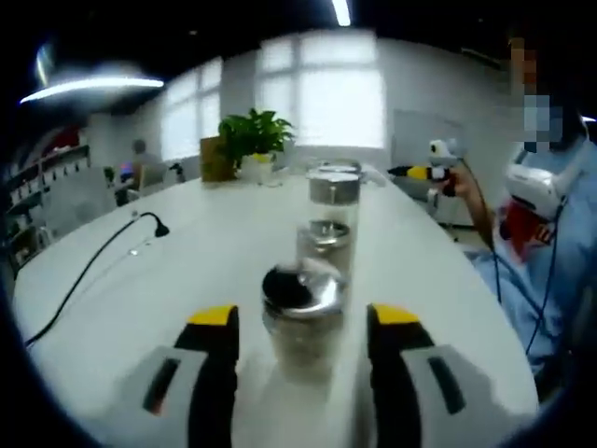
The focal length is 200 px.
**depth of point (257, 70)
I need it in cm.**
212.4 cm

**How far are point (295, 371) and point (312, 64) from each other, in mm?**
2842 mm

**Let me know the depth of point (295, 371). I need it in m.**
0.118 m

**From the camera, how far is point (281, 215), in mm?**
458 mm

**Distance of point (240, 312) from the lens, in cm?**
17.9 cm

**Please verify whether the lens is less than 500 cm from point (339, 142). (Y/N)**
Y

